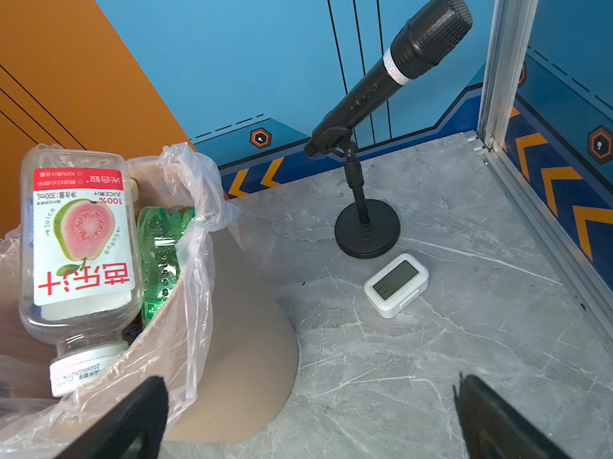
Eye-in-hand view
To get my fingers lined up with the microphone, which way and how far do I move sideways?
1. right 8.3cm
2. left 8.3cm
-> 1
the little white display gadget less than 17cm from the end effector fingertips
1. Yes
2. No
-> 2
distance left right from fingers to the guava juice bottle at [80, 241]?
1. right 15.2cm
2. left 15.2cm
-> 2
by how far is the microphone above or below the gripper axis in the wrist cam image
1. down 8.0cm
2. up 8.0cm
-> 2
How far forward, along the gripper's axis, is the guava juice bottle from the tips of the jaws?
1. 11.1cm
2. 21.0cm
-> 1
